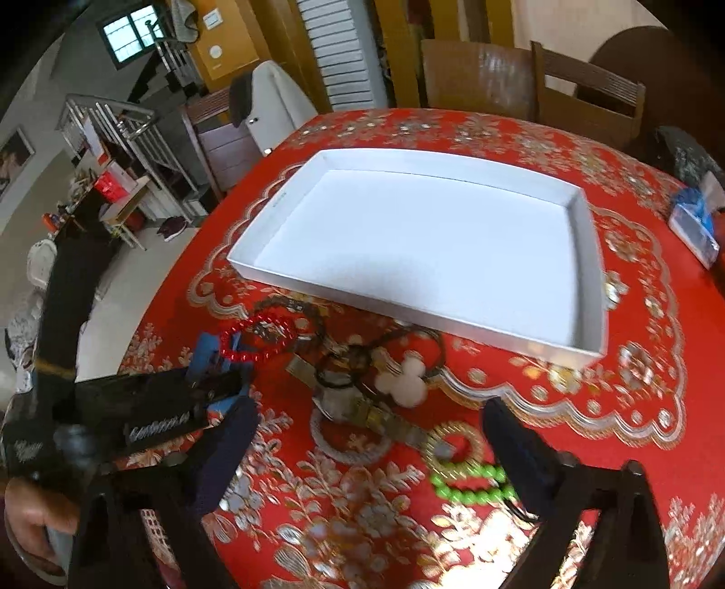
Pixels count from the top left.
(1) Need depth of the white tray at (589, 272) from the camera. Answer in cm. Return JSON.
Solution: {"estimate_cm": 18.3}
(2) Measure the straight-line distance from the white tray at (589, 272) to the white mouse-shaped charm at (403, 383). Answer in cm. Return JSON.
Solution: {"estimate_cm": 19.0}
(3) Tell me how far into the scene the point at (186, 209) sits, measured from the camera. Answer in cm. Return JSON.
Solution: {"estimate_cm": 178.4}
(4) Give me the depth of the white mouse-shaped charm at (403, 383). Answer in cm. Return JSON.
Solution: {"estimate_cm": 18.9}
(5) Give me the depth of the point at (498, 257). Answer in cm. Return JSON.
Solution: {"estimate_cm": 22.8}
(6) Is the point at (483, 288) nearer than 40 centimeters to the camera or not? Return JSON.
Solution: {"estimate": true}
